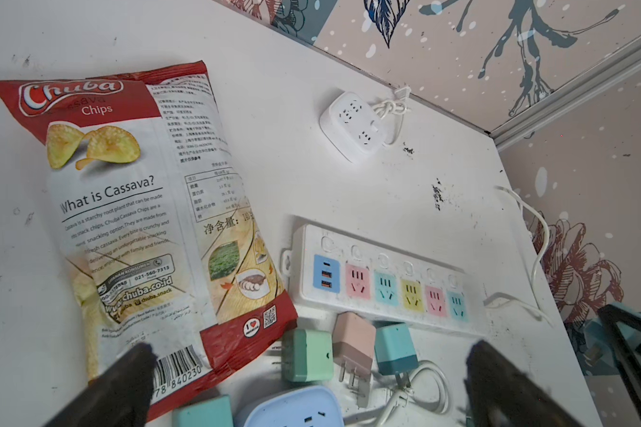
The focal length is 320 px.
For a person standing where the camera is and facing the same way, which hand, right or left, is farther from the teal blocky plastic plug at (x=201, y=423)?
right
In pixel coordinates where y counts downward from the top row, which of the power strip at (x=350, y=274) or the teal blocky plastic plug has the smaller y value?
the power strip
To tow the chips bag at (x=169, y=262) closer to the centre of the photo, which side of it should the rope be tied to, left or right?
right
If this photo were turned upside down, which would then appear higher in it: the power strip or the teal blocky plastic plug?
the teal blocky plastic plug
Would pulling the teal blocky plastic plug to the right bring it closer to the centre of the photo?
yes
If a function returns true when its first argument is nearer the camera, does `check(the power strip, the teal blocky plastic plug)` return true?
no
